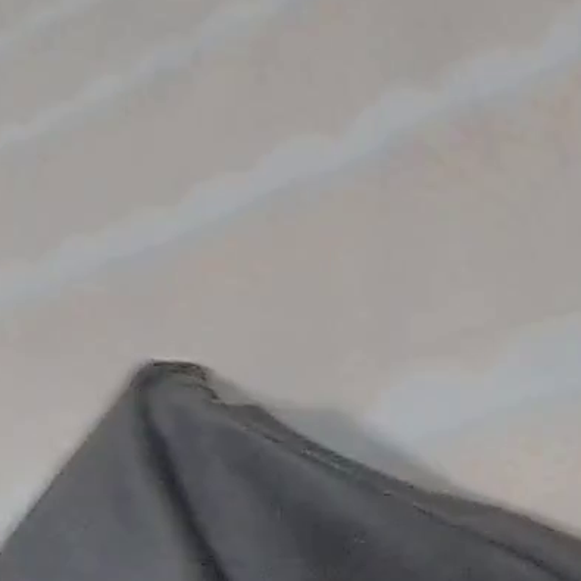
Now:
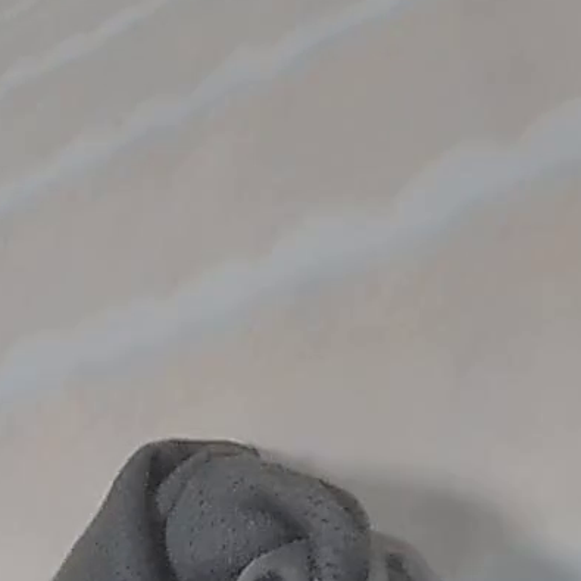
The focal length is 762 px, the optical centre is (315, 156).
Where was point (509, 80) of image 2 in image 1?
[435, 35]
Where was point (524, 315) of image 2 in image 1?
[427, 216]
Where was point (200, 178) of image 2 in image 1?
[200, 112]
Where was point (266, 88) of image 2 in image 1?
[252, 38]
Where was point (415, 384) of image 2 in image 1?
[350, 266]
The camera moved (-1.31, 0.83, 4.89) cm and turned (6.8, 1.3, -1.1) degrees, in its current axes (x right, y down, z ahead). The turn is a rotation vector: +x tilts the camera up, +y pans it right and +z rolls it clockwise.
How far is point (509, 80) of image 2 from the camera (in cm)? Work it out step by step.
Match in image 1: (435, 35)
Lens distortion: small
Without the rotation = (435, 35) rotated by (-6.8, -1.3, 1.1) degrees = (417, 129)
Parallax in x = 417 − 509 = -92 px
Pixels from centre = 417 − 315 = 102 px
Depth = (focal length × move right − pixels from centre × move ahead) / parallax = (762 × (-1.31) − 102 × 4.89) / (-92) = (-998.22 − 498.78) / (-92) = -1497 / (-92) = 16.3 cm
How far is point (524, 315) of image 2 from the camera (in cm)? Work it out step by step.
Match in image 1: (427, 216)
Lens distortion: small
Without the rotation = (427, 216) rotated by (-6.8, -1.3, 1.1) degrees = (409, 310)
Parallax in x = 409 − 524 = -115 px
Pixels from centre = 409 − 315 = 94 px
Depth = (focal length × move right − pixels from centre × move ahead) / parallax = (762 × (-1.31) − 94 × 4.89) / (-115) = (-998.22 − 459.66) / (-115) = -1457.88 / (-115) = 12.7 cm
